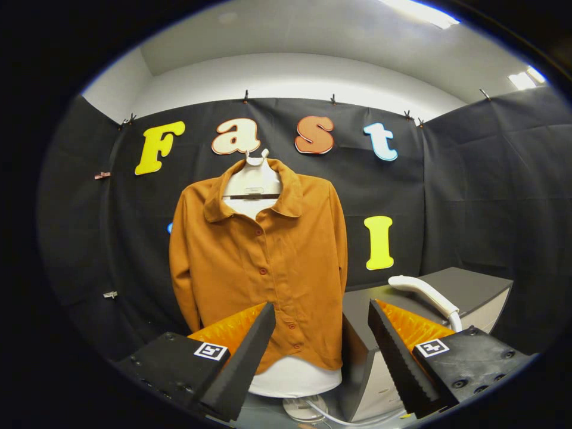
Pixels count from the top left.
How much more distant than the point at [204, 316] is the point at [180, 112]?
0.48 m
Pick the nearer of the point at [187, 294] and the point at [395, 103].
The point at [187, 294]
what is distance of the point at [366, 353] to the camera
0.24 m
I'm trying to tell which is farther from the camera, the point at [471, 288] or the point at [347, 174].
The point at [347, 174]
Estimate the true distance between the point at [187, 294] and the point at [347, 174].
0.89 m
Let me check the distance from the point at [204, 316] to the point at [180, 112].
1.16 m
